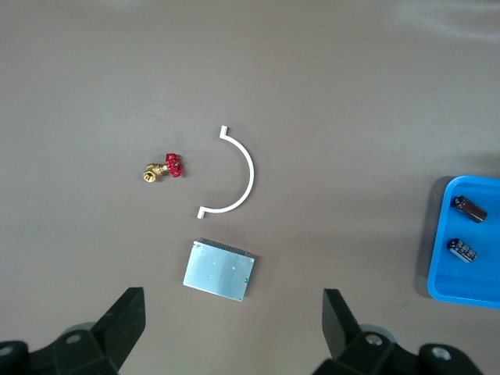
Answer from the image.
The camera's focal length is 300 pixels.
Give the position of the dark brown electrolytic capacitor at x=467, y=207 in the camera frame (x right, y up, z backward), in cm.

(42.7, -3.3, -59.5)

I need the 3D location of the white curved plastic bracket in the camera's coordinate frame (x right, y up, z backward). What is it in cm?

(-6.0, 11.1, -61.7)

